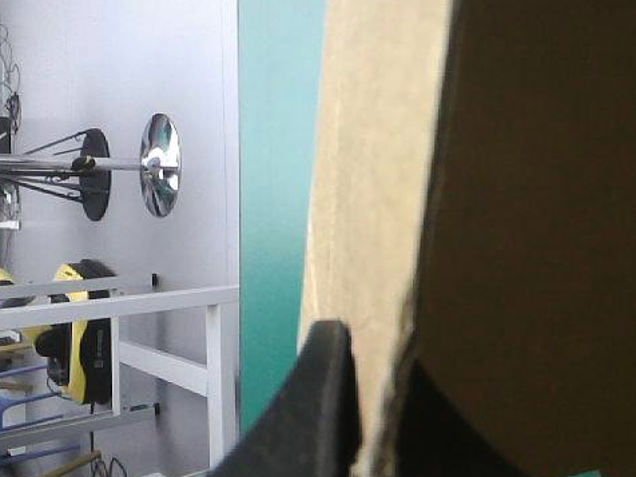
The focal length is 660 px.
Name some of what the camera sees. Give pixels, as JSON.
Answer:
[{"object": "board", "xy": [569, 202]}]

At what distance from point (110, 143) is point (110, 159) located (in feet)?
0.68

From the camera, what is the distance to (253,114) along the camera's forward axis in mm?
567

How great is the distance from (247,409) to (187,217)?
2.39 meters

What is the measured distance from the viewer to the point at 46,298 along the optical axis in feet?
11.93

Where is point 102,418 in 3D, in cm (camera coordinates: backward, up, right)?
(-357.5, -92.8, -111.1)

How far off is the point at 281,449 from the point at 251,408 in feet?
1.74

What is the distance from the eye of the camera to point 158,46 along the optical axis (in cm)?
312.6

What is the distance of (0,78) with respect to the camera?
5.19 metres

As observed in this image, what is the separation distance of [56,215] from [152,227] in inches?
65.71

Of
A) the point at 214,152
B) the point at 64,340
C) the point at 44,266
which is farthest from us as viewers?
the point at 44,266

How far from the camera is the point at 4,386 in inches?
180.65

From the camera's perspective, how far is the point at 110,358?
3.51m

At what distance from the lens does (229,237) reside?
2602 mm

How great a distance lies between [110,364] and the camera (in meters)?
3.52

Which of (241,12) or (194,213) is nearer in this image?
(241,12)

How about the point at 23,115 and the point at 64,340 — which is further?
the point at 23,115

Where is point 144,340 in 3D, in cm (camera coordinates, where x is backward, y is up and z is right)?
(-330.8, -48.9, -83.6)
